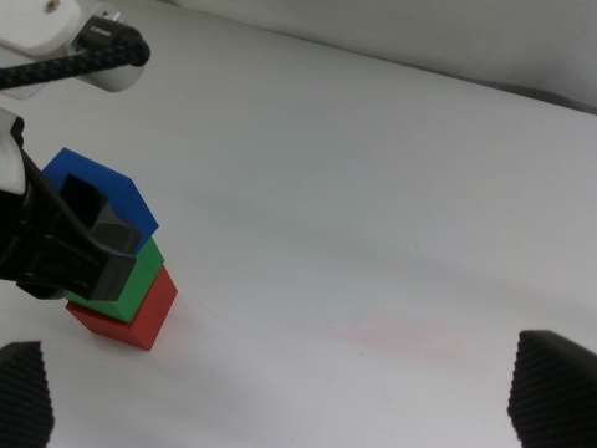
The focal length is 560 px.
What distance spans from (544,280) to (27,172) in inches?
14.51

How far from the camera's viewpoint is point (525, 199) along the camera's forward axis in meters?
0.472

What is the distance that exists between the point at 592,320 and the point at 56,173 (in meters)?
0.376

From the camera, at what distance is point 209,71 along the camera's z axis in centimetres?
55.1

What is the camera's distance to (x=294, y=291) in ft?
1.427

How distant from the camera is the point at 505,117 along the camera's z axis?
1.689 feet

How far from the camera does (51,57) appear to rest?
19.8 centimetres

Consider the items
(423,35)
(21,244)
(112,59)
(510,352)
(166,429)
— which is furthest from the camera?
(423,35)

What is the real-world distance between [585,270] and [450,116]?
17.1cm

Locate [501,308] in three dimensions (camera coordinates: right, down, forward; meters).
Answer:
(0.149, 0.062, 0.427)

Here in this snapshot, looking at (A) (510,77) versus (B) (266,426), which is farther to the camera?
(A) (510,77)

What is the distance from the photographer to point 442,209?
469 millimetres

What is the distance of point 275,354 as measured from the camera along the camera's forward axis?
1.348 feet

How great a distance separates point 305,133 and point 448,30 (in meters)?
0.157

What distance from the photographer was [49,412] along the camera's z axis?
0.379 feet

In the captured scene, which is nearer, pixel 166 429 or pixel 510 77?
pixel 166 429

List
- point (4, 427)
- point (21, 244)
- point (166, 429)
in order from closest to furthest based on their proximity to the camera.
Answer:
point (4, 427) < point (21, 244) < point (166, 429)

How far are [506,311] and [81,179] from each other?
311mm

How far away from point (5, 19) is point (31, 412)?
15.2 cm

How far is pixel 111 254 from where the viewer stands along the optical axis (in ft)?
0.843

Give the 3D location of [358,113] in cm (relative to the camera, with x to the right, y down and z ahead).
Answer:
(5.5, -10.1, 52.0)

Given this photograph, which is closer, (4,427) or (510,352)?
(4,427)

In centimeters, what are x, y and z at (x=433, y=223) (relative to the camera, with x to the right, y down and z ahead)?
(10.8, 0.0, 46.3)
